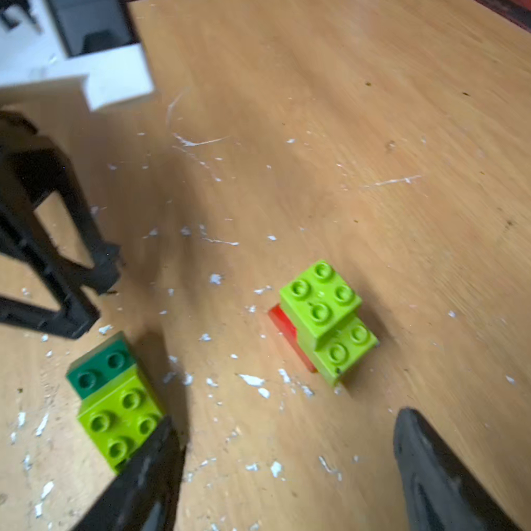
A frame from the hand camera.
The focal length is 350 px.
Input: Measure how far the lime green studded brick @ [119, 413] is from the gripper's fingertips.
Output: 12.6 cm
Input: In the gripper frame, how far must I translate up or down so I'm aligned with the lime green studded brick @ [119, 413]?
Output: down 7.2 cm
